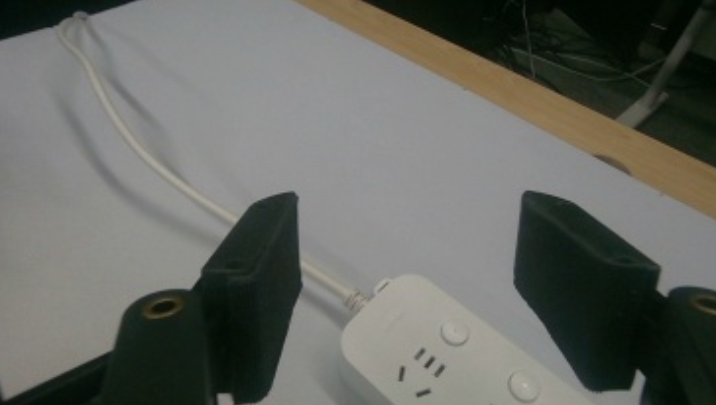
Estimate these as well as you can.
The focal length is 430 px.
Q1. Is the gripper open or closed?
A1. It is open.

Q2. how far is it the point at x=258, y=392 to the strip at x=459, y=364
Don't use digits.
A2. sixteen centimetres

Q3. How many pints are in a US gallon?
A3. Eight pints.

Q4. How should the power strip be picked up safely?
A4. Grip it by the sides of its plastic body, keeping off the buttons and not pulling on the cord.

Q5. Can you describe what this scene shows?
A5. Two dark gripper fingers reach over a pale tabletop with a wooden edge. A white device with sockets and round buttons lies near them, and its white cord runs across the table. Beyond the table, the background is dark, with some loose cables on the floor.

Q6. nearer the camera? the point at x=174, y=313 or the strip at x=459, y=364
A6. the point at x=174, y=313

